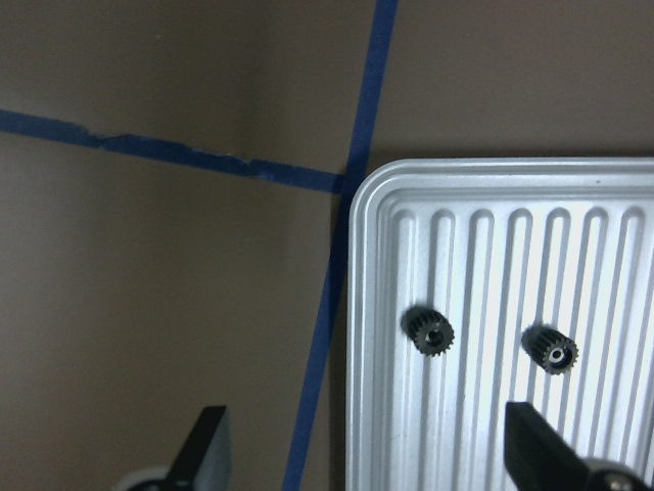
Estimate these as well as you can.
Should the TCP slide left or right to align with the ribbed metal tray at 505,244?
Looks like right.
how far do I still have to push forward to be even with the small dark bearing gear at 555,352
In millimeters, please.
It's 94 mm.
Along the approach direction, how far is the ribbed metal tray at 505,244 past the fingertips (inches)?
3.5 in in the pointing direction.
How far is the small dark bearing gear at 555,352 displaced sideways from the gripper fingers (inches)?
From here, 4.3 in right.
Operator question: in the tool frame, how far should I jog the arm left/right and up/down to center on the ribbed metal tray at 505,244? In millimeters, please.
Move 79 mm right and 51 mm up.
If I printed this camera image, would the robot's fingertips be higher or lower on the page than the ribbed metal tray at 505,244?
The robot's fingertips are lower in the camera image.
